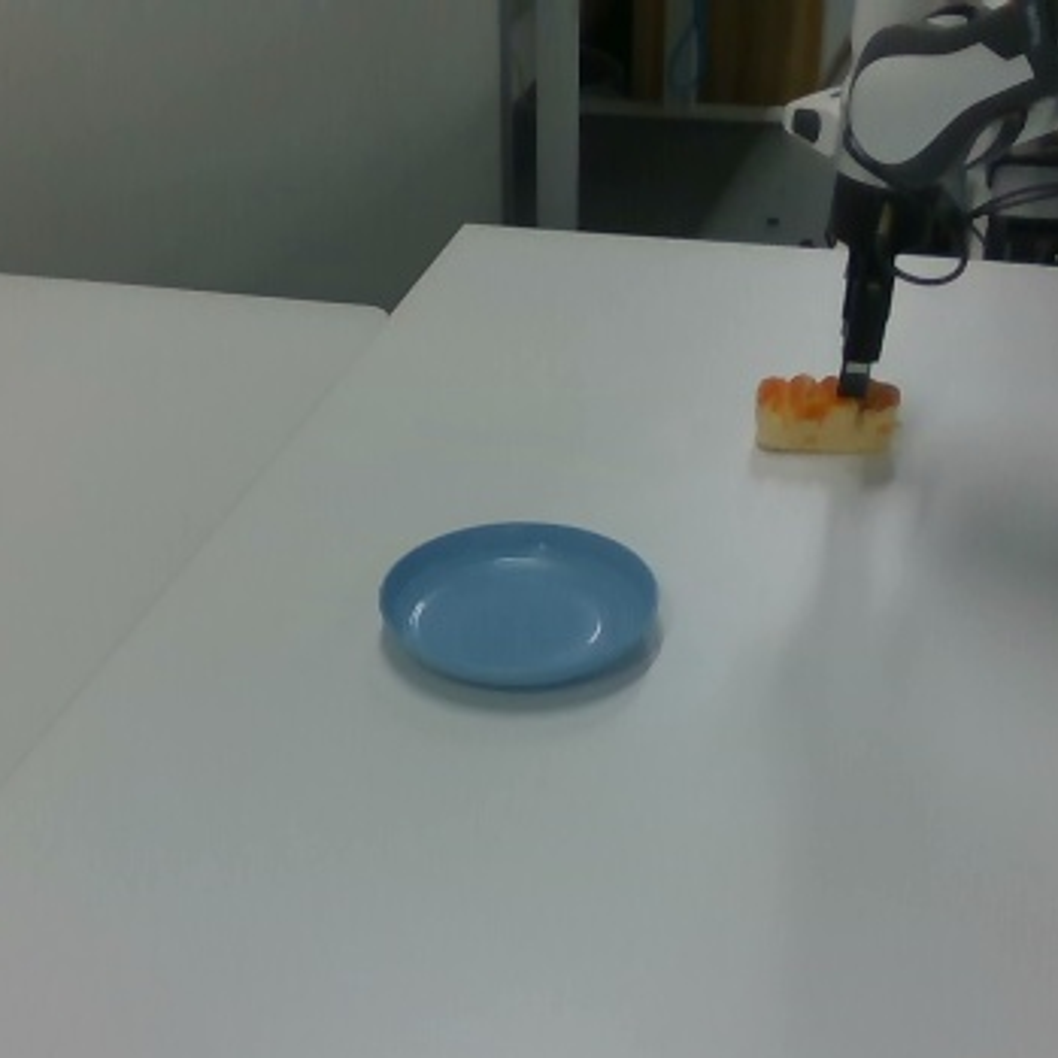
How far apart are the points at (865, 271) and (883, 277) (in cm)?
1.4
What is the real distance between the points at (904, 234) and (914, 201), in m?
0.03
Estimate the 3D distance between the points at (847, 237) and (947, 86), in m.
0.23
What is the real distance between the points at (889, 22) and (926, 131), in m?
0.14
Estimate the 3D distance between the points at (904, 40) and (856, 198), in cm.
19.2
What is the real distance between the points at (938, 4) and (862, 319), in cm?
22.5
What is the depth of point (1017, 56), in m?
1.10
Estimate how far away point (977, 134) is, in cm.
115.0
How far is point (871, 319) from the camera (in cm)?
136.6
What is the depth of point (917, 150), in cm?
117.4
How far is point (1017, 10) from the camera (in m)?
1.09
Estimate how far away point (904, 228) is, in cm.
135.1
